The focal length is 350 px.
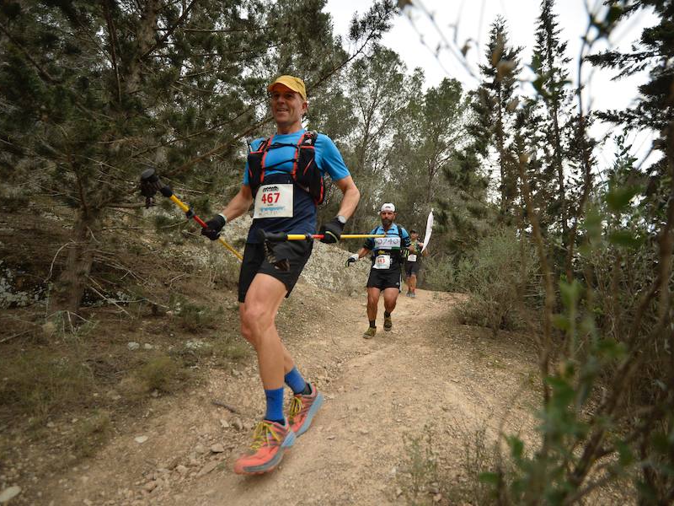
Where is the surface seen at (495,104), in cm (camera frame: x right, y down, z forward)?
(57, -54, 128)

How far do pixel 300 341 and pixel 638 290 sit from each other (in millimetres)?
3859

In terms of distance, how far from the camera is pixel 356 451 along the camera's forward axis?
2346 millimetres

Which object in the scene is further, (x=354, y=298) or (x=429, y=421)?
(x=354, y=298)

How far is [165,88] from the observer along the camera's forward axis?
13.2 ft

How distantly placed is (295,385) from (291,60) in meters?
3.95

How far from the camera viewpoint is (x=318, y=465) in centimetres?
224

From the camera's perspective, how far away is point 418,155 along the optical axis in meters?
20.3

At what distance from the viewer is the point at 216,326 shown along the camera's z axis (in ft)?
15.4

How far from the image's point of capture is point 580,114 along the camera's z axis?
1.14 metres

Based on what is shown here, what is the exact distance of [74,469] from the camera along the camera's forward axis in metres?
2.28

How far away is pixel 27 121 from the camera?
9.66 ft

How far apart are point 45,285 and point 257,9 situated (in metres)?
4.80

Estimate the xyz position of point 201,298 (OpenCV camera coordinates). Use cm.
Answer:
(-214, 71, 552)

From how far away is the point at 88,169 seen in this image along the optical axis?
316cm

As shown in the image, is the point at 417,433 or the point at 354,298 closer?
the point at 417,433

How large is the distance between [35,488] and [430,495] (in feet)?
7.65

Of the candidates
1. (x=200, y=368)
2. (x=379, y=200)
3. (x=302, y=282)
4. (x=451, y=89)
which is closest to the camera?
(x=200, y=368)

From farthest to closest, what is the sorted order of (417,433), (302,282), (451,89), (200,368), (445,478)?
(451,89) > (302,282) > (200,368) > (417,433) > (445,478)

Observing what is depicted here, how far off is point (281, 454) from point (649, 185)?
320 cm

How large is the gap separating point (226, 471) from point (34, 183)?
369cm

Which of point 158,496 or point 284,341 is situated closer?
point 158,496

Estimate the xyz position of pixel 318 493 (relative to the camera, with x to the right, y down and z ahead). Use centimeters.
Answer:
(-11, 138, 201)
